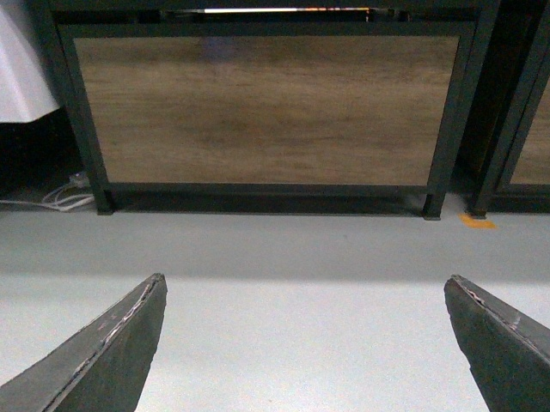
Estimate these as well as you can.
Depth check: is point (289, 100) in front of point (470, 212) from the camera's point of view? Return a boolean. -> true
Tell me how far into the scene point (294, 166) sits, measured from the camera. -> 0.973 m
Tell me if point (146, 322) is nearer to the camera than 0.05 m. Return a boolean. -> false
Need depth of point (222, 101) from the camera. -> 0.881 m
Depth reading at point (442, 142)? -> 0.914 m
Tell me the distance from the viewpoint to point (235, 118). -> 0.902 m
